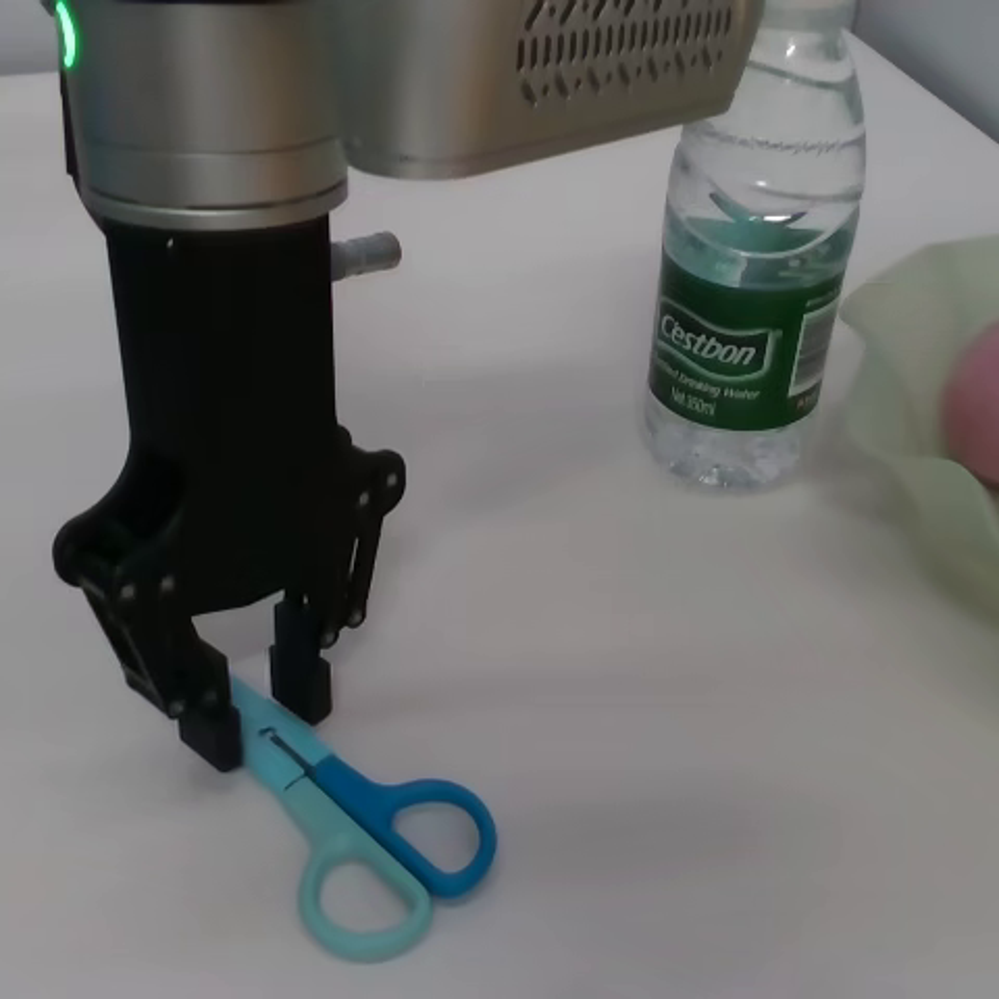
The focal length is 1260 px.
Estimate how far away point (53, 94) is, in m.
0.730
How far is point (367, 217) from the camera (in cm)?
61.3
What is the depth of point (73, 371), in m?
0.504
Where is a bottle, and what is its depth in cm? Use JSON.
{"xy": [746, 269], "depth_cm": 39.0}
